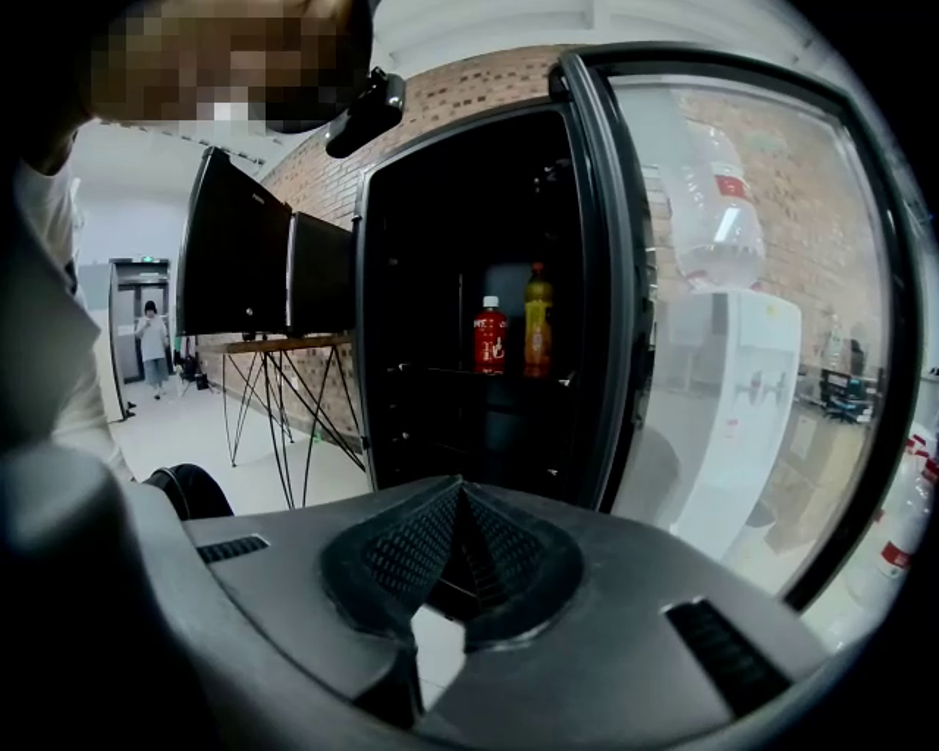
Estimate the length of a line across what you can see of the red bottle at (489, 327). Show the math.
Physical span ≈ 15.0 cm
Edge pixels: (487, 372), (492, 295)
Span in the image = sqrt((492 - 487)^2 + (372 - 295)^2) = 77 px
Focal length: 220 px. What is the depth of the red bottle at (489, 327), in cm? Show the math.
Depth = focal length * physical span / span in the image = 220 * 15.0 / 77 = 42.9 cm
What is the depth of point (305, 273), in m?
0.71
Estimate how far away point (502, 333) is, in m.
0.42
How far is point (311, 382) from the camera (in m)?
1.37
